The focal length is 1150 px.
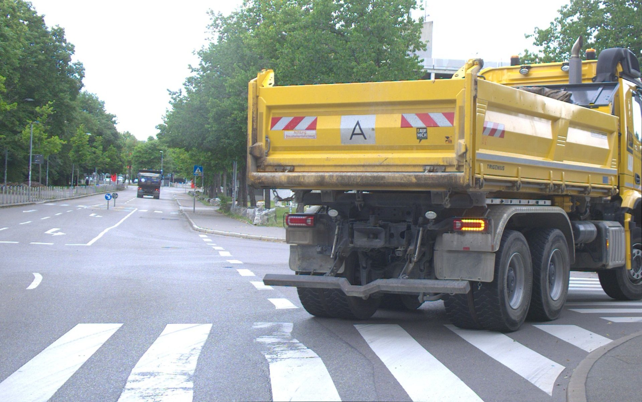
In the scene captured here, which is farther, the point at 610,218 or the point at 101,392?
the point at 610,218

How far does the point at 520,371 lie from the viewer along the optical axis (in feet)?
31.6

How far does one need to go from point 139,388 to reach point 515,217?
15.4 ft

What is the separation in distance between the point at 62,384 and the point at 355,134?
13.5 ft

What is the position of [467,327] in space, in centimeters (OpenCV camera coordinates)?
(153, 134, 1185)

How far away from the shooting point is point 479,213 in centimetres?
1189

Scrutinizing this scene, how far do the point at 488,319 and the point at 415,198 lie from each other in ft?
6.65

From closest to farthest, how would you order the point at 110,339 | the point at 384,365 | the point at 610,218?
the point at 384,365
the point at 110,339
the point at 610,218

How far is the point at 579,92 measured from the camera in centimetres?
1570

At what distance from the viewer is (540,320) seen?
507 inches

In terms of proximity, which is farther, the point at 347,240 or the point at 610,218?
the point at 610,218

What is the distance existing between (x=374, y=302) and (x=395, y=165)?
223 centimetres

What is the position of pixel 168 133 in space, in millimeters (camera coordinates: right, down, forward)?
(-8970, -3764, 68501)

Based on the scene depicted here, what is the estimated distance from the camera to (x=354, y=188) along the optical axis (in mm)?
11359

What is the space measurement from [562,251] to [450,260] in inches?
80.6

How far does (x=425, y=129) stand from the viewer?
436 inches

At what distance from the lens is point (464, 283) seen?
11495mm

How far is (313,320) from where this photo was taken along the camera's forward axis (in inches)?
512

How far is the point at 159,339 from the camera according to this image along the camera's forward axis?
11.3 metres

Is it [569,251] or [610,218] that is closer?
[569,251]

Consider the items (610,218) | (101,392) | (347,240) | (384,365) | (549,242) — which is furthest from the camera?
(610,218)

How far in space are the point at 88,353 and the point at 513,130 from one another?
15.4 feet

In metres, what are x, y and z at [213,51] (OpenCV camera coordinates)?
(-5.46, -7.51, 59.68)
